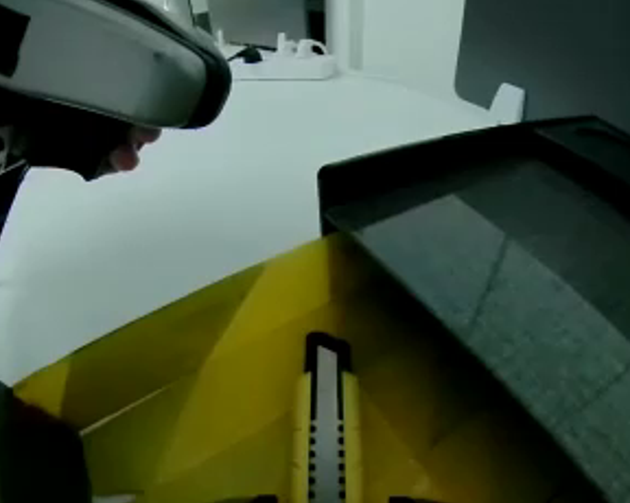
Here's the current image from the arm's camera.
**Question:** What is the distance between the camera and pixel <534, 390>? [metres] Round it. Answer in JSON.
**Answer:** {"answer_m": 0.08}

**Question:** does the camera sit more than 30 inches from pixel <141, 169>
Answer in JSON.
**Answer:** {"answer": false}

